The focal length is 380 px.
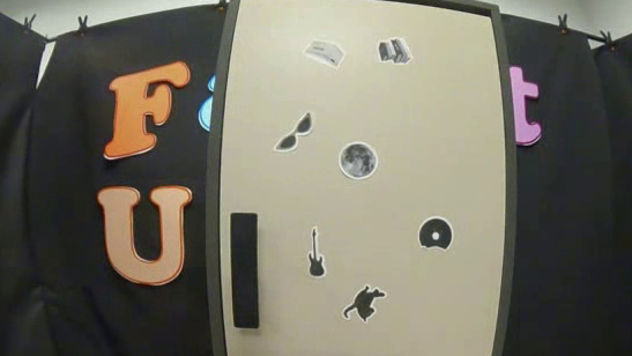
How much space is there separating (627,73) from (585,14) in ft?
1.287

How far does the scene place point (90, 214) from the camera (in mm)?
783

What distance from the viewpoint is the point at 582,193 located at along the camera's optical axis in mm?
798

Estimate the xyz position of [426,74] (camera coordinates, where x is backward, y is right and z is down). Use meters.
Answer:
(-0.316, 0.095, -0.108)

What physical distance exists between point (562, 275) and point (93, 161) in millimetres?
1191

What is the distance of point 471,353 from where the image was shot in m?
0.285

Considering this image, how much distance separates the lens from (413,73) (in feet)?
1.038

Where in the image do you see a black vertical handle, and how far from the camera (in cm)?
(246, 269), 28.4 cm

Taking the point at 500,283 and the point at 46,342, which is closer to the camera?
the point at 500,283

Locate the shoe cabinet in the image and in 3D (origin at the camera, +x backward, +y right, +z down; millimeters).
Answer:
(359, 232), at (-298, 35, 50)

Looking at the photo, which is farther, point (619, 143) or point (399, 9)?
point (619, 143)

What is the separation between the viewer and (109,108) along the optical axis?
82.1cm

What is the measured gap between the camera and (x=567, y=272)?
76.9 centimetres

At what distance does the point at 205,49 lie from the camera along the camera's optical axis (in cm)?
85.1

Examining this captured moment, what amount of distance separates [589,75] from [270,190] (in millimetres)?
1047

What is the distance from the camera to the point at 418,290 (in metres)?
0.293

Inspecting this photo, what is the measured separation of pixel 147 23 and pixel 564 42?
114.6 centimetres

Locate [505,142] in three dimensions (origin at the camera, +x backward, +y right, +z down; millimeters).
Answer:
(-311, 168, -42)
